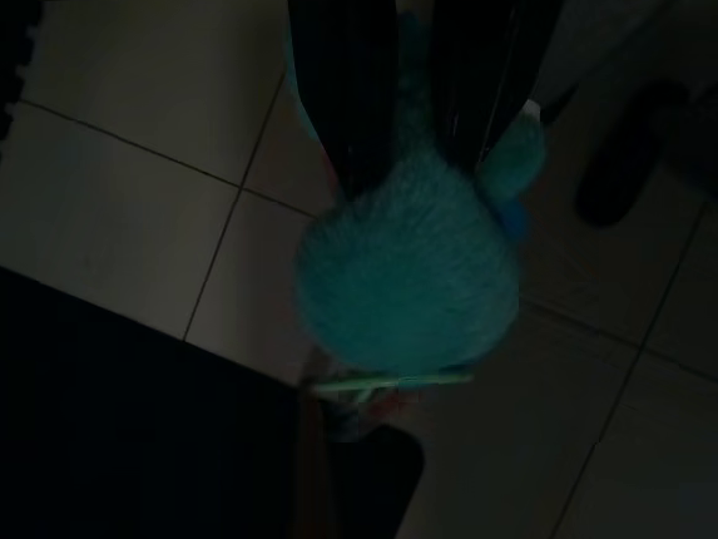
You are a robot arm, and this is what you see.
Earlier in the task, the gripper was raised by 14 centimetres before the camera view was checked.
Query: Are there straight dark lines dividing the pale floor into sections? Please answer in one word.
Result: Yes
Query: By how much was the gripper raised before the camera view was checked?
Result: The gripper was raised by 14 centimetres.
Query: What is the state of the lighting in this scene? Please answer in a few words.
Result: Very dim
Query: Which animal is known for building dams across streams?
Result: The beaver is known for building dams across streams.
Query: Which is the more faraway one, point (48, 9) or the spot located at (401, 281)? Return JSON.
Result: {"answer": "point (48, 9)"}
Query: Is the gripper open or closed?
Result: The gripper is partly open, with a gap between its two fingers.
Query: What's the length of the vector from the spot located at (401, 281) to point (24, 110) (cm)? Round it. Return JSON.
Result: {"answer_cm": 84}
